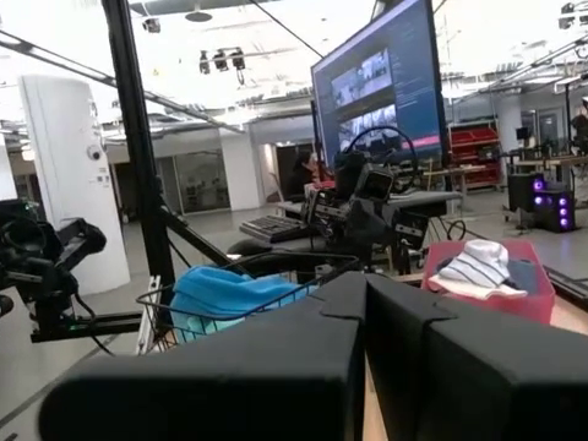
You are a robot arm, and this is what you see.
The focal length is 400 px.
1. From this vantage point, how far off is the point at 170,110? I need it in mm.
5559 millimeters, roughly.
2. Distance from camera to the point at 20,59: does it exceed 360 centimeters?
Yes
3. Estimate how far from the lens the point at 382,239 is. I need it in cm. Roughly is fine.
Its depth is about 55 centimeters.
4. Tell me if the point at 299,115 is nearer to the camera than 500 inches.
Yes
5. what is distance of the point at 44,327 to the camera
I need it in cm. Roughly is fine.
Looks like 83 centimeters.
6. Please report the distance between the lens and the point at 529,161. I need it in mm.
The point at 529,161 sits about 5073 millimeters away.
